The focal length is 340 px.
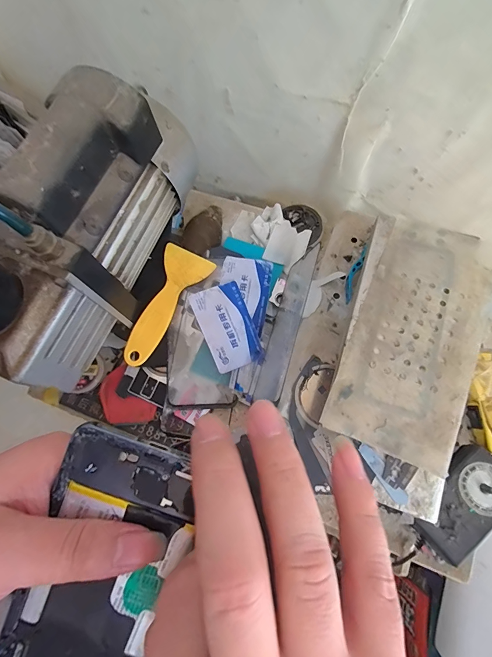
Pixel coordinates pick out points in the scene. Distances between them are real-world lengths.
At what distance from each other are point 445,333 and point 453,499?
156 millimetres

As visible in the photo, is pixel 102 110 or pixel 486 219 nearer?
pixel 102 110

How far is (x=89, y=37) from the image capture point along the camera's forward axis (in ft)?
1.253

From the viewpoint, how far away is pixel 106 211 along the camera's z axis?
272mm

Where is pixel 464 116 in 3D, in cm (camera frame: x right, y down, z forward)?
(19.5, -18.9, 29.9)

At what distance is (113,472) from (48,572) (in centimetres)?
4.1

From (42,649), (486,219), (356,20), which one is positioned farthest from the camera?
(486,219)

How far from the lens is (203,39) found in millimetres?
323

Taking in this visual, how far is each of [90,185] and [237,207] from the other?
198 mm

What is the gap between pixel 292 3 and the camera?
0.272 meters

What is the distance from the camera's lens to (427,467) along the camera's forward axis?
0.203 metres

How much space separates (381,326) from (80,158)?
0.816ft

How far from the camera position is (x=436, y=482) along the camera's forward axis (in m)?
0.247

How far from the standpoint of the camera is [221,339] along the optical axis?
335mm

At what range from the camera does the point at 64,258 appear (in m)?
0.242

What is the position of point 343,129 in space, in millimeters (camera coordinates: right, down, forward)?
(102, -210, 355)

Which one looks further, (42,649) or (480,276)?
(480,276)

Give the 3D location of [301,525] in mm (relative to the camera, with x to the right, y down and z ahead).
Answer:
(18, 64, 109)

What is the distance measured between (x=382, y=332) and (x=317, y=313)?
0.237ft

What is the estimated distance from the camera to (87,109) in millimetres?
248

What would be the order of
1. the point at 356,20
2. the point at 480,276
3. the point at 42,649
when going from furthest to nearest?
1. the point at 356,20
2. the point at 480,276
3. the point at 42,649

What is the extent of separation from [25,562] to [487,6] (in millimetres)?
413
